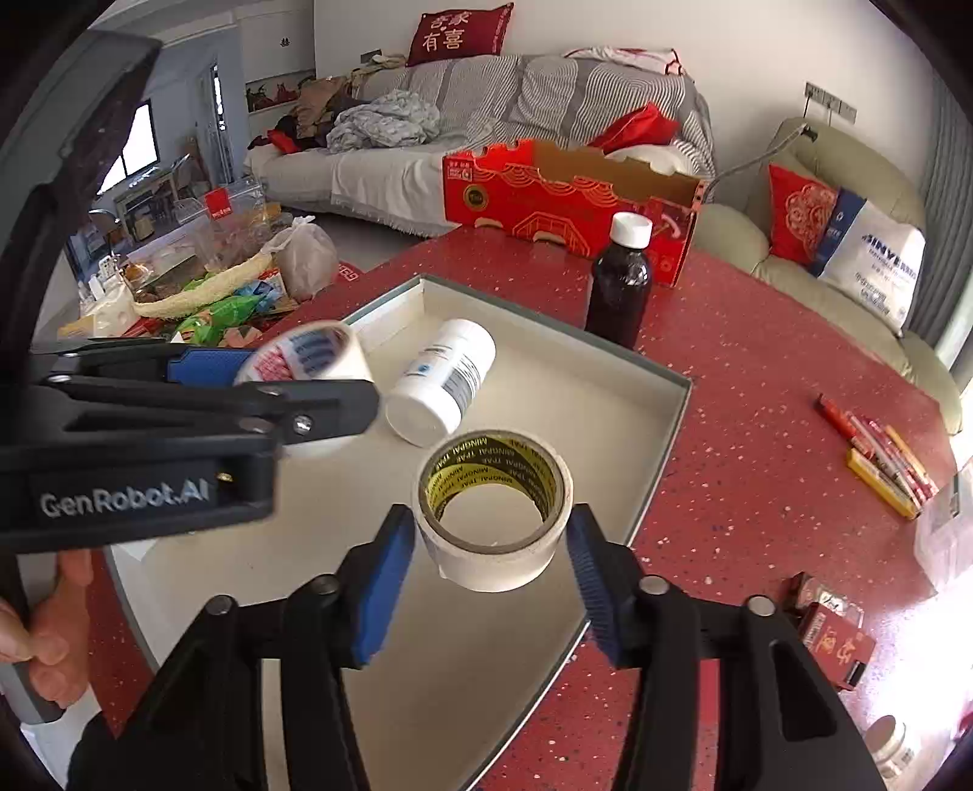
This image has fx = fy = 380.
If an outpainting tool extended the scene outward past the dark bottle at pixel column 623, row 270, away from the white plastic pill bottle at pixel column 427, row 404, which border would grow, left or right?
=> Right.
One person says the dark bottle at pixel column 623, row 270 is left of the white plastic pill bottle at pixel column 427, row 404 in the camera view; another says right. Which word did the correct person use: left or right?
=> Right.
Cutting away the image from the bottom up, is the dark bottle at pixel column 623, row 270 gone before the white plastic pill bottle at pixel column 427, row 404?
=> No.
